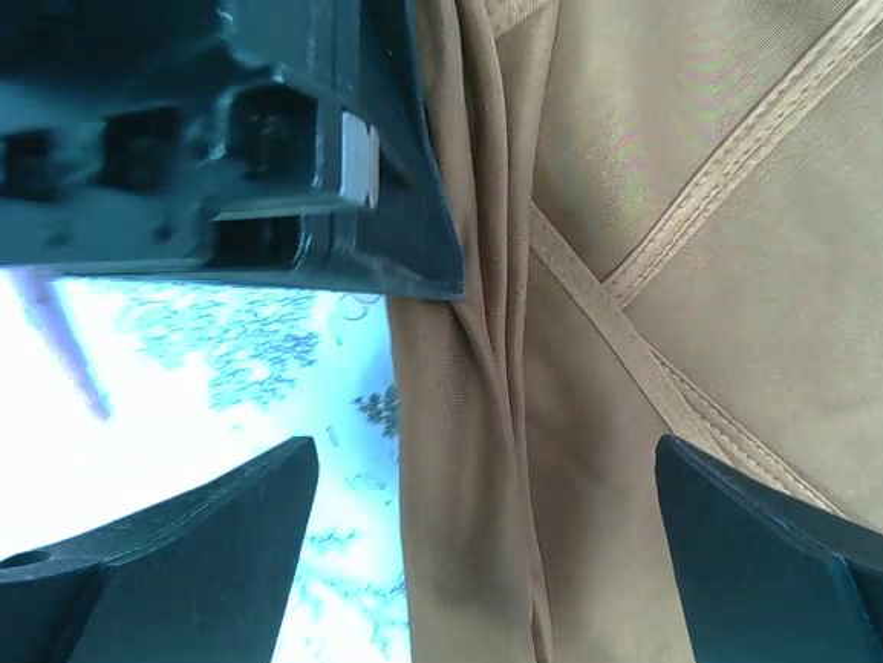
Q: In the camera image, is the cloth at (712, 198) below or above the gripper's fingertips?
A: above
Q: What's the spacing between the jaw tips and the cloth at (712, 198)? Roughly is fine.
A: 4 inches
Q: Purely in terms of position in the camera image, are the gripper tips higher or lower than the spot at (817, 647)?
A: higher
